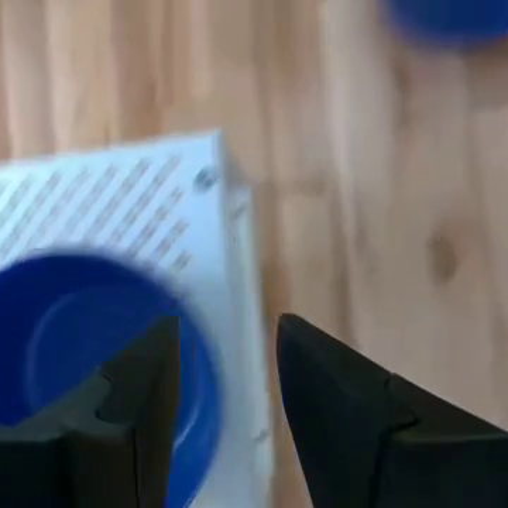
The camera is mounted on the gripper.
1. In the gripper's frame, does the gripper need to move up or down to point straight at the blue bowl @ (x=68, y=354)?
Down
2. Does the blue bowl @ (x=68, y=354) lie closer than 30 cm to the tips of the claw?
Yes
